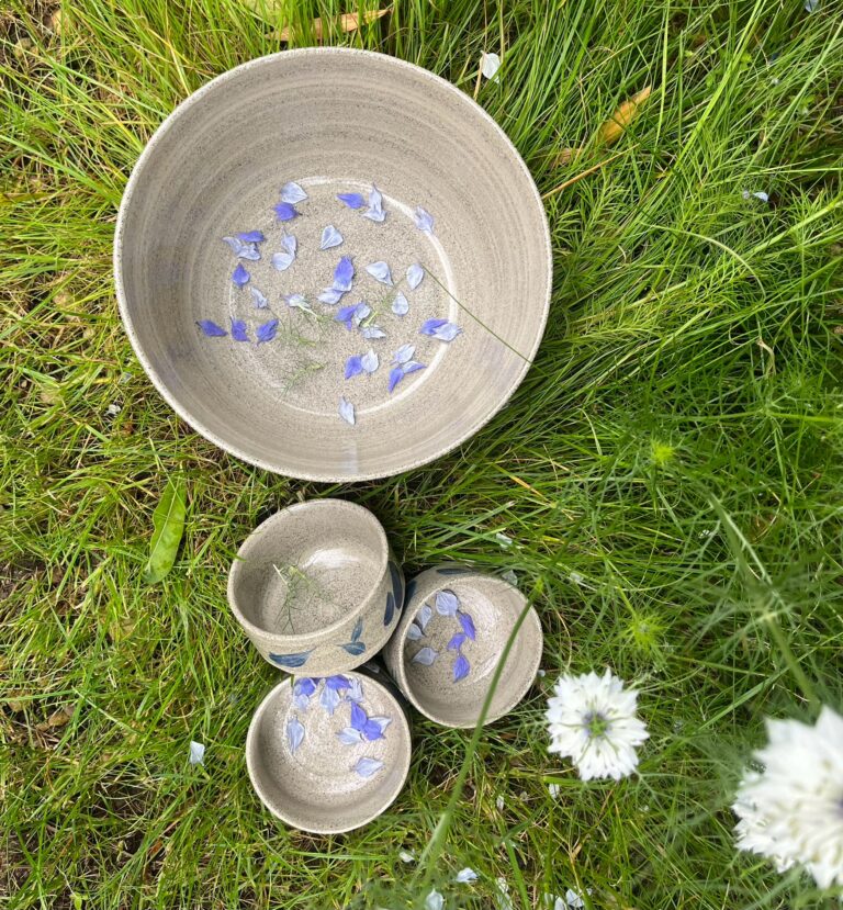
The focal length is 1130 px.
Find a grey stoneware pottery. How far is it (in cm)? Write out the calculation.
Position in the image: (276, 278)
Opposite edges: (150, 139), (516, 386)
Span in the image = √((516 − 150)² + (386 − 139)²) = 442 px
Real span ≈ 25.4 cm
Distance from the camera = focal length × real span / span in the image = 1130 × 25.4 / 442 = 64.9 cm
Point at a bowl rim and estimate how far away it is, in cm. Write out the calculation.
Position in the image: (161, 383)
Opposite edges: (237, 67), (412, 469)
Span in the image = √((412 − 237)² + (469 − 67)²) = 438 px
Real span ≈ 23.1 cm
Distance from the camera = focal length × real span / span in the image = 1130 × 23.1 / 438 = 59.6 cm
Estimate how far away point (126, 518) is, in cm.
69.2
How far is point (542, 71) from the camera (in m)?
0.668
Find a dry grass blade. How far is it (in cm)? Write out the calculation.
Position in the image: (343, 22)
Opposite edges: (277, 36), (389, 10)
Span in the image = √((389 − 277)² + (36 − 10)²) = 115 px
Real span ≈ 6.7 cm
Distance from the camera = focal length × real span / span in the image = 1130 × 6.7 / 115 = 65.8 cm
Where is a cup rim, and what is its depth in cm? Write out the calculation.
Position in the image: (339, 828)
Opposite edges: (247, 762), (412, 751)
Span in the image = √((412 − 247)² + (762 − 751)²) = 165 px
Real span ≈ 9.3 cm
Distance from the camera = focal length × real span / span in the image = 1130 × 9.3 / 165 = 63.7 cm
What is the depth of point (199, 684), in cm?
67.6
